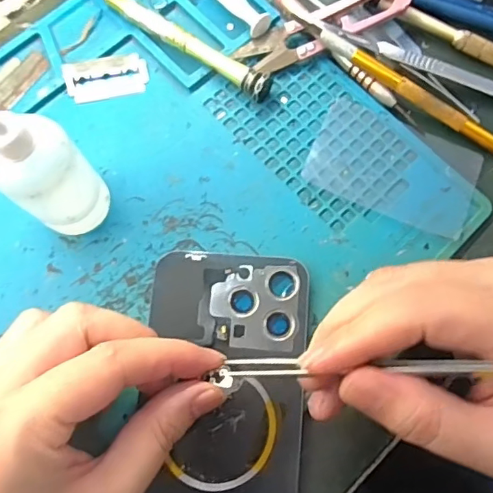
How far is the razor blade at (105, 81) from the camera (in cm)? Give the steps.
Endpoints: (65, 85), (148, 71)
Actual span ≈ 4.5 cm
Apparent span = sqrt((148 - 65)^2 + (85 - 71)^2) = 84 px
Focal length ≈ 520 px
Depth = focal length * actual span / apparent span = 520 * 4.5 / 84 = 27.9 cm
